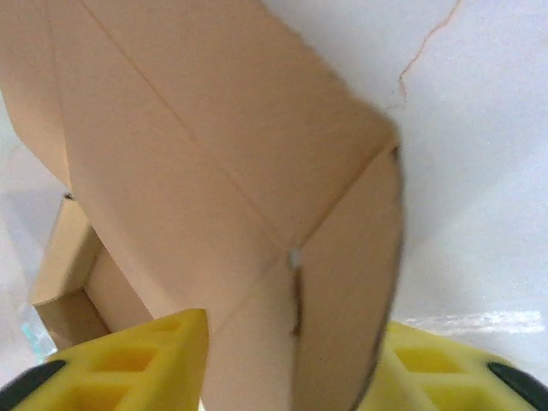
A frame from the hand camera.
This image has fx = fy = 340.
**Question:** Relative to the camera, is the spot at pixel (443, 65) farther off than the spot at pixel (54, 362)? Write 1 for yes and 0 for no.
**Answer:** 1

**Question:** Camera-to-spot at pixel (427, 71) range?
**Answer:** approximately 14.4 centimetres

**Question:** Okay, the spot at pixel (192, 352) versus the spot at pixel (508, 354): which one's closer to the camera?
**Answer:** the spot at pixel (192, 352)

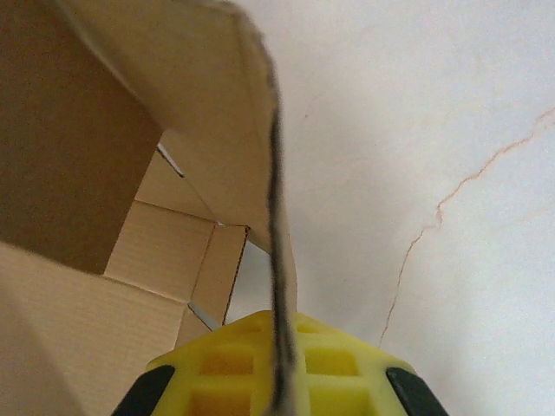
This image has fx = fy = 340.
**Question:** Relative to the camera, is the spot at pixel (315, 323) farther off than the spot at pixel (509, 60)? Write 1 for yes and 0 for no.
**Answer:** 0

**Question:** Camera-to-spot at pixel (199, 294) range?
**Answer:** approximately 18.1 centimetres

